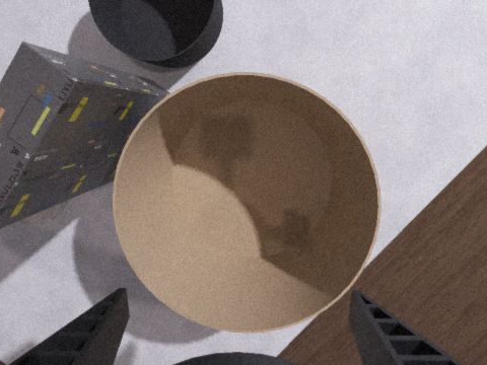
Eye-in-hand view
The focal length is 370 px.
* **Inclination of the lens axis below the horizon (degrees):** 79 degrees
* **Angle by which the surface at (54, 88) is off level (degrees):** 0 degrees
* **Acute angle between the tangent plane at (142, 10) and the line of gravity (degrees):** 90 degrees
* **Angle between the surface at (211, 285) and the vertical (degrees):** 6 degrees
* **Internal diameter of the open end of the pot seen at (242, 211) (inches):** 8.7 inches
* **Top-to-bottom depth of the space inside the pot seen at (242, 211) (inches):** 5.3 inches
